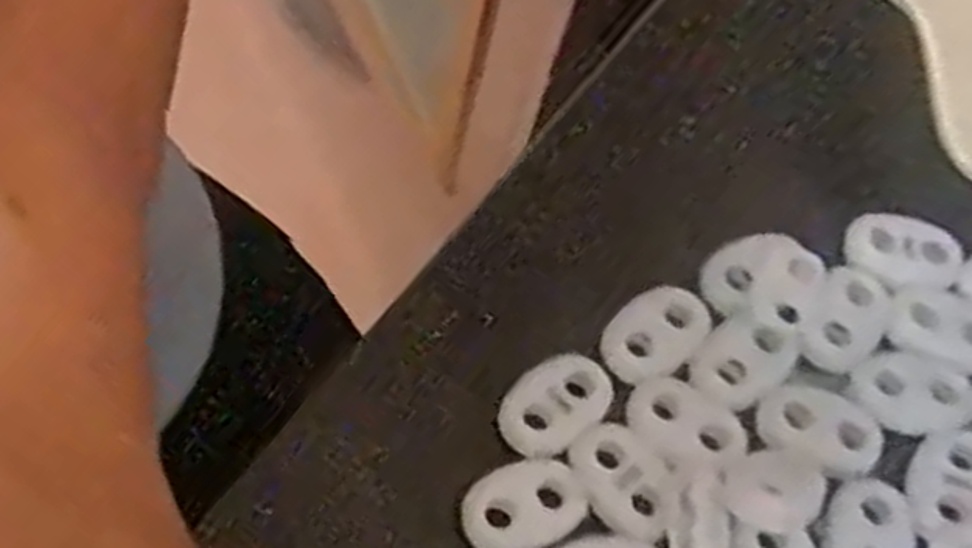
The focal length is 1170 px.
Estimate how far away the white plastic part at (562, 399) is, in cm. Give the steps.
Edges: (506, 443), (601, 367)
Actual size: about 2.2 cm
Size in the image = sqrt((601 - 506)^2 + (443 - 367)^2) = 122 px
Distance from the camera = focal length * actual size / size in the image = 1170 * 2.2 / 122 = 21.1 cm
